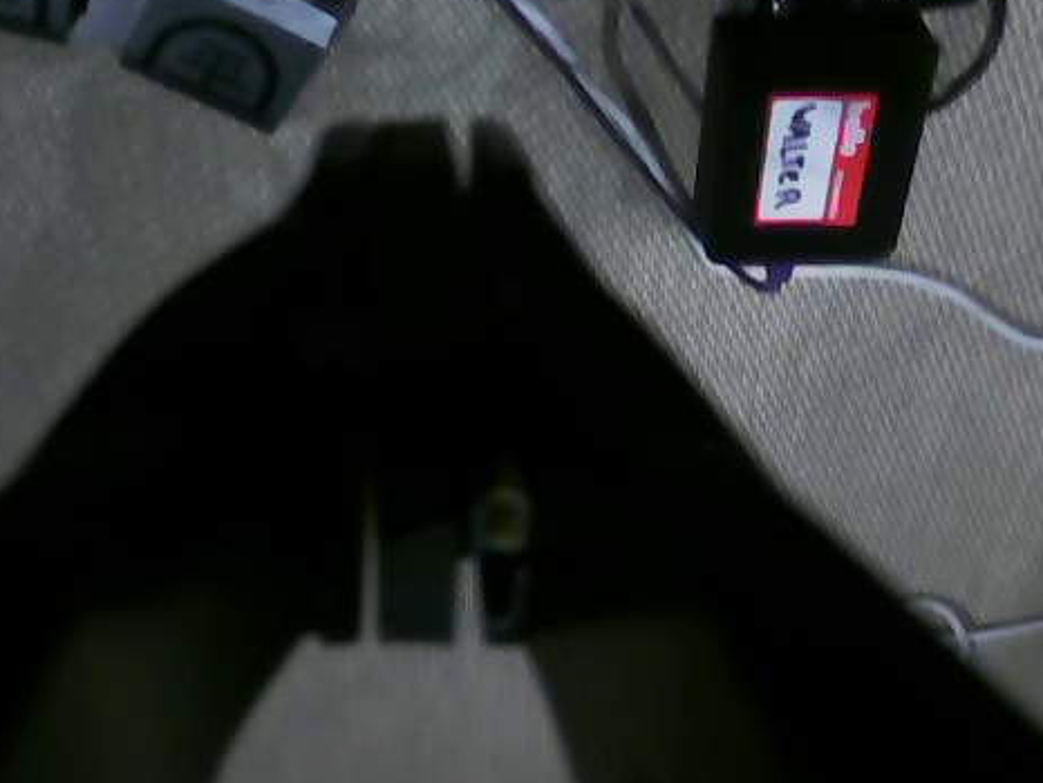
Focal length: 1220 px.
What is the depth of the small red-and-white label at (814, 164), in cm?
63.8
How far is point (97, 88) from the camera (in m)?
0.650
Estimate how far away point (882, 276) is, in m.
0.743
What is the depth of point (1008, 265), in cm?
73.4
